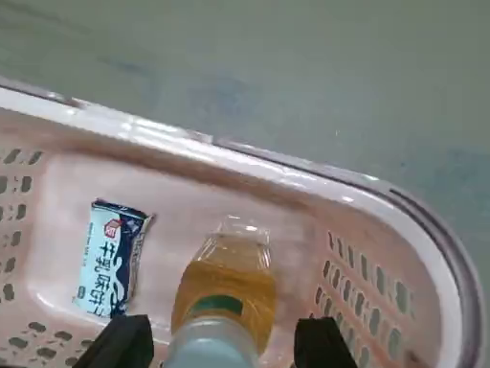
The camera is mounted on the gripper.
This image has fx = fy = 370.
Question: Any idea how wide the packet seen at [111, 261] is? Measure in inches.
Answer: Around 1.7 in

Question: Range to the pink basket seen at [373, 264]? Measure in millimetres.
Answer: Around 198 mm

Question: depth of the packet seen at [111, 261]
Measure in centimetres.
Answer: Around 28.5 cm

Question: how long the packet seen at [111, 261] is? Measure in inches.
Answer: Around 3.5 in

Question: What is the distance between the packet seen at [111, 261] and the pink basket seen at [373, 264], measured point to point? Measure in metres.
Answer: Around 0.195 m

